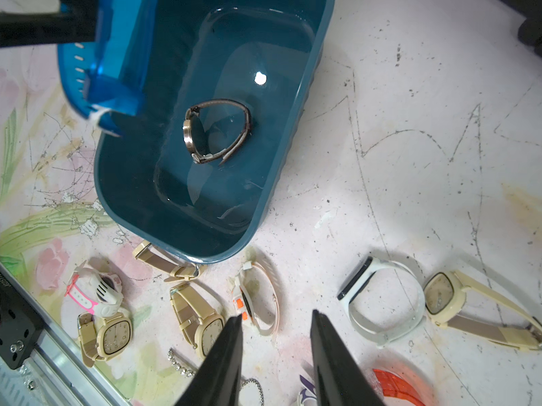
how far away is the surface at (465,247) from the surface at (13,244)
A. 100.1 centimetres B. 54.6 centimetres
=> B
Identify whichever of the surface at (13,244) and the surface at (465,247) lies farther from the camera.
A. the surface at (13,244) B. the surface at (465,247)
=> A
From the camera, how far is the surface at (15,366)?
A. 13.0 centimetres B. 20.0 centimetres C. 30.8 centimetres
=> C
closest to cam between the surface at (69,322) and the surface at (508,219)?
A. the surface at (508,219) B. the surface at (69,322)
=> A
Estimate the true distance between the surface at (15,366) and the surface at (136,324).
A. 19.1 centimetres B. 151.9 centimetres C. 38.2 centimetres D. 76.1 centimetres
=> A
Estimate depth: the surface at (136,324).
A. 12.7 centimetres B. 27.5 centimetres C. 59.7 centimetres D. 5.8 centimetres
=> B
